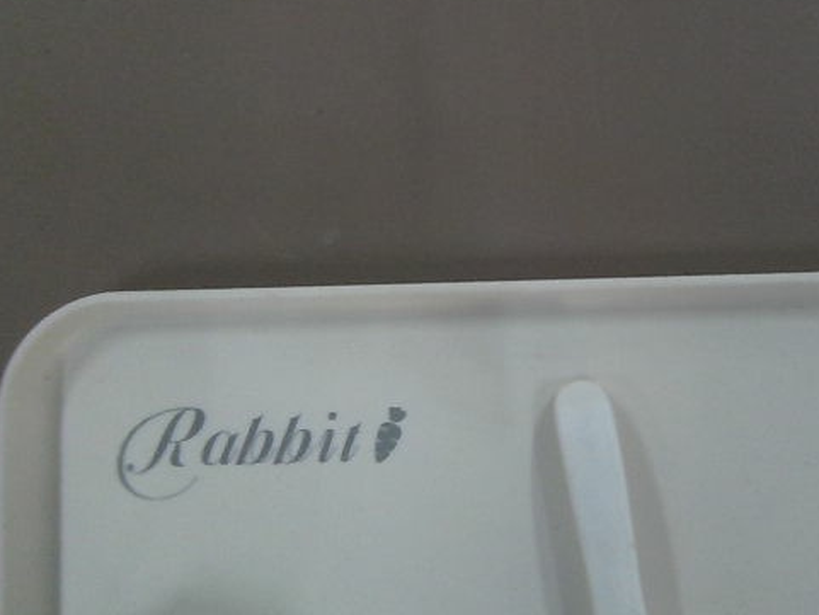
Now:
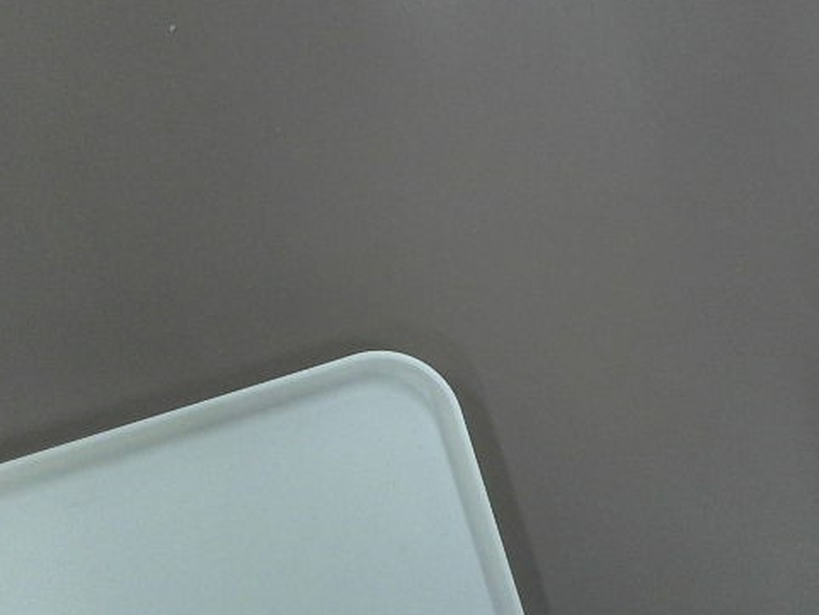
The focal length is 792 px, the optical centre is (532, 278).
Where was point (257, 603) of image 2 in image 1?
[716, 546]
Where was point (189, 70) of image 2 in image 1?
out of view
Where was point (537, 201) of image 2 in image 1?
out of view
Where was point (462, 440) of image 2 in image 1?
out of view
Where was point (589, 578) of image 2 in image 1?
out of view
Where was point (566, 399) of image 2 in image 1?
out of view
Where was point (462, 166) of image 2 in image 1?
out of view
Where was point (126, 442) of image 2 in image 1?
[611, 298]
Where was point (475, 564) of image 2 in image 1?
out of view
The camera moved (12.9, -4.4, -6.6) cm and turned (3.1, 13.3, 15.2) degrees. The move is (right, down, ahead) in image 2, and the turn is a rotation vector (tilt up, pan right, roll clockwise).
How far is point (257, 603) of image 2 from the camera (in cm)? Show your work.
In image 1: (716, 546)
Lens distortion: small
Corrected for the turn = (716, 546) rotated by (-3.1, -13.3, -15.2) degrees = (600, 551)
Disparity in x = 600 - 257 = 343 px
Pixels from centre = 600 - 532 = 68 px
Depth = (focal length * move right - pixels from centre * move ahead) / disparity = (792 * 12.9 - 68 * (-6.6)) / 343 = (10216.8 - (-448.8)) / 343 = 10665.6 / 343 = 31.1 cm
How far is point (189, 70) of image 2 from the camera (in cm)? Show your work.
In image 1: out of view, so can't triangulate
Depth: about 33.2 cm
